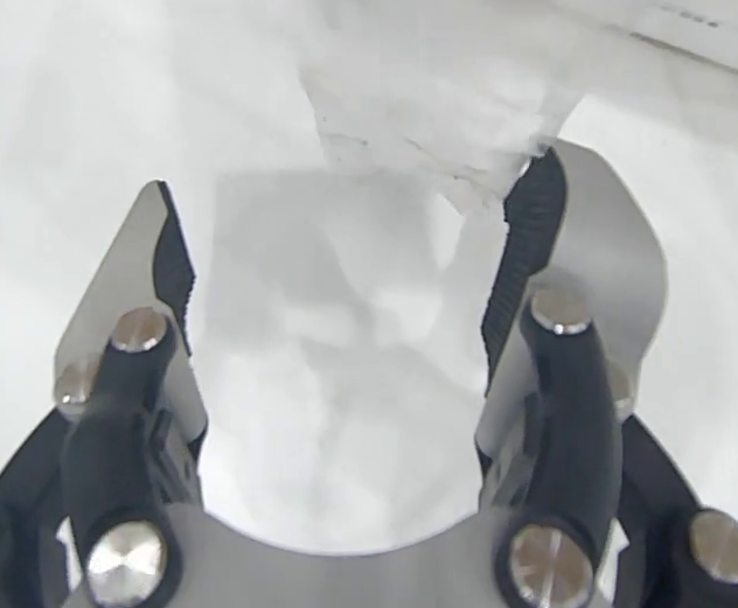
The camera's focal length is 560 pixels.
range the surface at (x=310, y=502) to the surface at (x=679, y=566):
0.130 m.
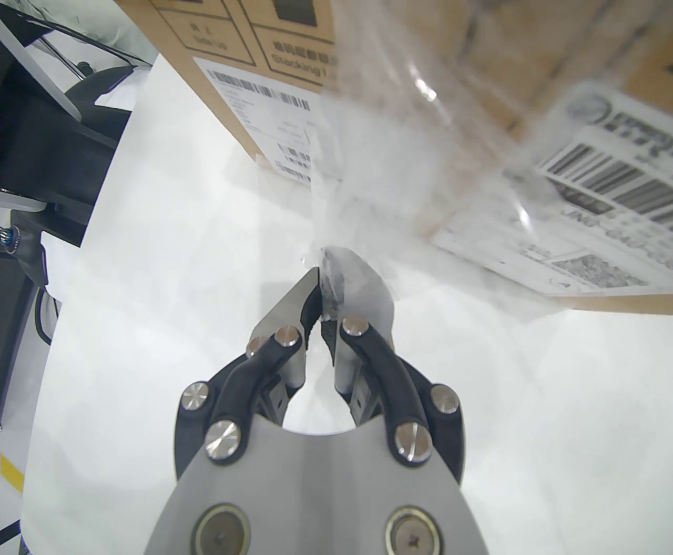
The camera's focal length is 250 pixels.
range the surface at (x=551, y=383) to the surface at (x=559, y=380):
0.005 m.
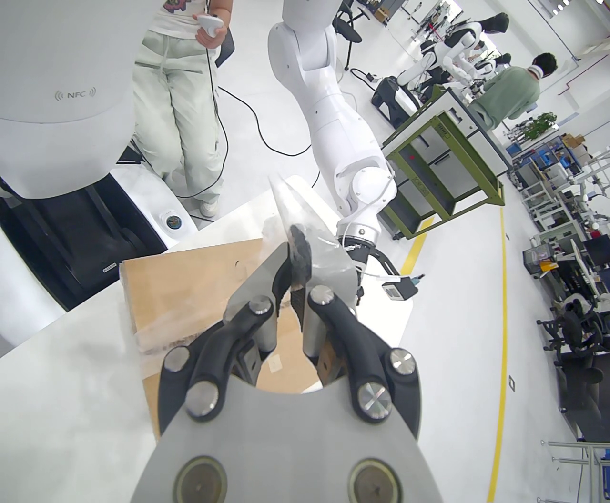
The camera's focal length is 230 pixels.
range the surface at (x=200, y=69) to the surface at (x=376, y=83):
3.272 m.
